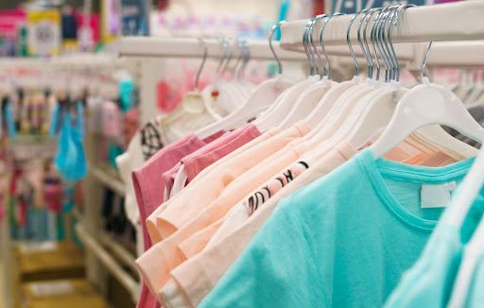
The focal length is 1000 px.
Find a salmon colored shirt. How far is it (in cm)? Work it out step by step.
Location: (203, 207)
Edges: (139, 271), (300, 122)
Apparent span = √((300 - 139)² + (271 - 122)²) = 219 px
True span ≈ 30.0 cm
Depth = focal length × true span / apparent span = 1000 × 30.0 / 219 = 137.0 cm
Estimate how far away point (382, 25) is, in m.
1.335
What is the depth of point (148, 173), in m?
1.570
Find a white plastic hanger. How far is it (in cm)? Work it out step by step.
Location: (334, 89)
Edges: (313, 135), (354, 14)
Apparent span = √((354 - 313)² + (135 - 14)²) = 128 px
True span ≈ 18.4 cm
Depth = focal length × true span / apparent span = 1000 × 18.4 / 128 = 143.8 cm
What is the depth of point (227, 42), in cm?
178.6
